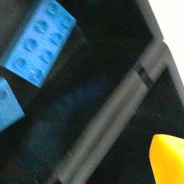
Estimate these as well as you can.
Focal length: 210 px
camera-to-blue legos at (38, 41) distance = 150 mm
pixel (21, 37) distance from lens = 142 mm
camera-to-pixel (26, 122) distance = 159 mm
